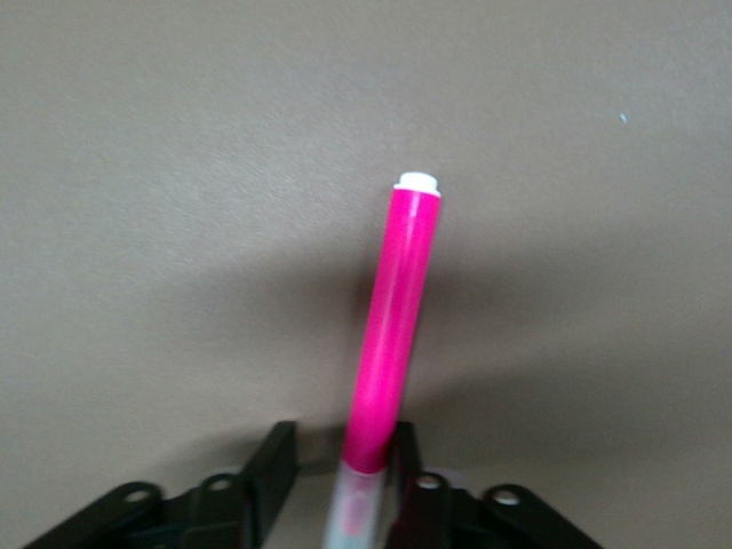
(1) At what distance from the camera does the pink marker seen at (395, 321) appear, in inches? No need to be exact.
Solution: approximately 5 in
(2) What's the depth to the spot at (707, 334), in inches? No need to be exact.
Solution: approximately 6 in
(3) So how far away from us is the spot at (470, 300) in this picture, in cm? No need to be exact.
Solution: approximately 15 cm
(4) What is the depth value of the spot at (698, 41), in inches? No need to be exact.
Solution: approximately 6 in
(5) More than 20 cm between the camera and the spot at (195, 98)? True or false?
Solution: false
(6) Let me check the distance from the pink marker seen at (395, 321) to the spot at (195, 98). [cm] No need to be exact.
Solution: approximately 9 cm
